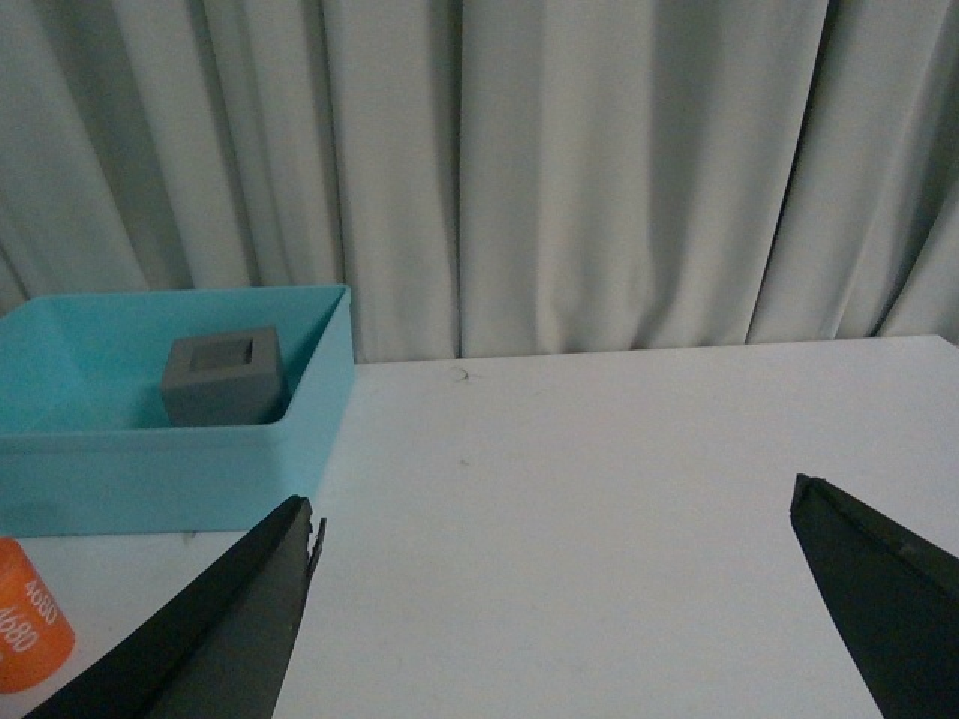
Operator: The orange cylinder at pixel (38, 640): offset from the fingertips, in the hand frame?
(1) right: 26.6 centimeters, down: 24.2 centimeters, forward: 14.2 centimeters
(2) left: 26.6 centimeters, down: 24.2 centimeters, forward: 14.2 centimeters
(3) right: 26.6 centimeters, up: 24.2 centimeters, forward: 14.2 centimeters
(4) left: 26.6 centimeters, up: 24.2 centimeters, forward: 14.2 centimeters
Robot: (2)
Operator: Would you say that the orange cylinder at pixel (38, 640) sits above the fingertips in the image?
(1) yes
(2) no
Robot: (2)
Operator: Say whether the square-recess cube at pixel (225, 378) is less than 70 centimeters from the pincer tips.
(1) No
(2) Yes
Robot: (2)
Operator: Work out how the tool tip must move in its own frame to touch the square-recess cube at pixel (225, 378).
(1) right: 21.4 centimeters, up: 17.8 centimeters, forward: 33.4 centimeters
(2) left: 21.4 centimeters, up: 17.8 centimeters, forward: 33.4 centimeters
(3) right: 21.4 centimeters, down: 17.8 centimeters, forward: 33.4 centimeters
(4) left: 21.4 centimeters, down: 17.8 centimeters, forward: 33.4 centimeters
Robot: (4)
